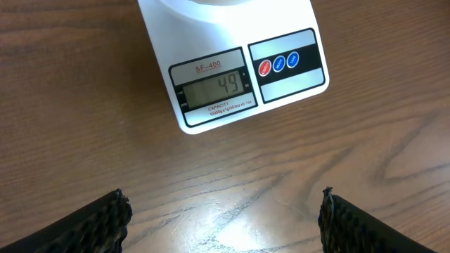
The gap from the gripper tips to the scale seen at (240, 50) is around 15 cm.
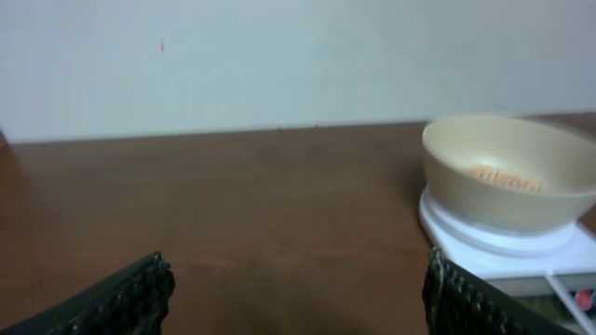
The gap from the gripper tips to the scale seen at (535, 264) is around 28 cm.
